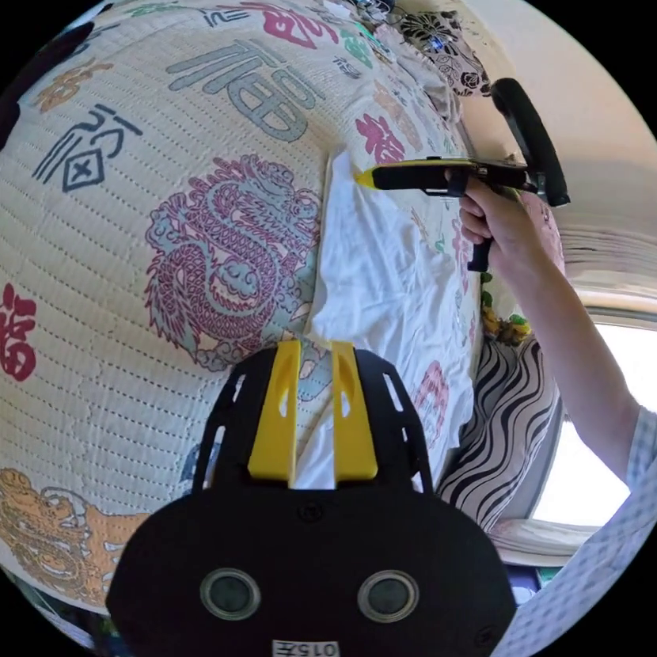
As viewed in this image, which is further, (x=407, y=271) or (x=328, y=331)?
(x=407, y=271)

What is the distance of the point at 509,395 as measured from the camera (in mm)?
665

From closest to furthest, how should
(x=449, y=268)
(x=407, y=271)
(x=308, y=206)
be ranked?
(x=308, y=206) → (x=407, y=271) → (x=449, y=268)

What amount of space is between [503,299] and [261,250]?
0.95m

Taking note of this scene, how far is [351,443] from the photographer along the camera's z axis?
6.8 cm

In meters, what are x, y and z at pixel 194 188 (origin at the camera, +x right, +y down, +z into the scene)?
(-0.076, -0.082, 0.100)

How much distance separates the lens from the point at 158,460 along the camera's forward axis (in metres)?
0.09

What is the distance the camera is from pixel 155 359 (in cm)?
9.5

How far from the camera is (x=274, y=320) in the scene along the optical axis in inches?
5.64

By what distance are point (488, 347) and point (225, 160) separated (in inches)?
45.55

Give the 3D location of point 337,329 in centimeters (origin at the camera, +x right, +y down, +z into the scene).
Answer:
(0.8, 0.1, 18.5)

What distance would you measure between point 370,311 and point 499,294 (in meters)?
0.84

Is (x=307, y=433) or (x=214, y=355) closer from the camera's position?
(x=214, y=355)

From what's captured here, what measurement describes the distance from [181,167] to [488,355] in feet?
3.81

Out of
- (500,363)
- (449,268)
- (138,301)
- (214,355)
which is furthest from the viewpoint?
(500,363)

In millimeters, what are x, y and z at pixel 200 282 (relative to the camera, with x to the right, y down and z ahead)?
(-70, -26, 109)

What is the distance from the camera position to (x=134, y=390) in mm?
87

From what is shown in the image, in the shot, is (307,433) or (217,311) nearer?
(217,311)

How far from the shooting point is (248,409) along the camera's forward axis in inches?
3.02

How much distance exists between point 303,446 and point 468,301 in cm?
59.6

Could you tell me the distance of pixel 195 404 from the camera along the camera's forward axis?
4.32 inches

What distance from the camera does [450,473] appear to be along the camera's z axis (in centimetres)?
62.5

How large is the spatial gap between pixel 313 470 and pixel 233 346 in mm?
132
